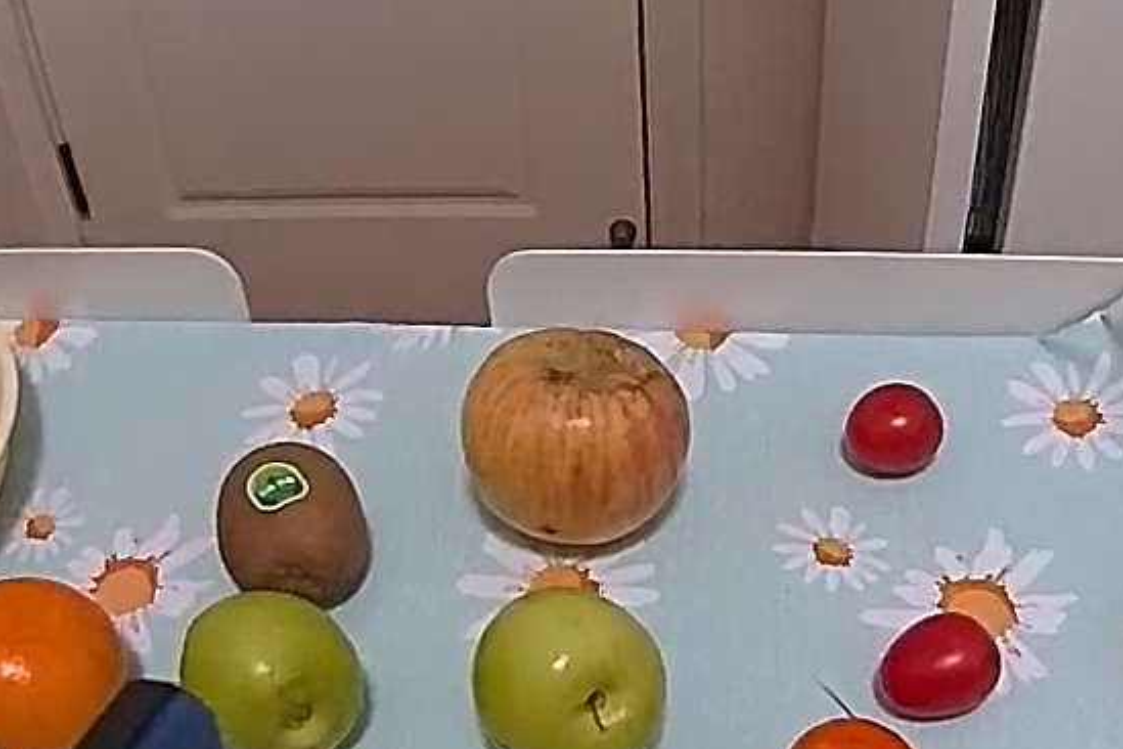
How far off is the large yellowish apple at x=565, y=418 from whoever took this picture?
Around 37.2 cm.
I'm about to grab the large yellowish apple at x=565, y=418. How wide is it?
Around 7.0 cm.
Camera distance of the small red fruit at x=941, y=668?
Around 34.9 cm.
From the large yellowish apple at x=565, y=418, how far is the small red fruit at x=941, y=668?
Around 13.3 cm.
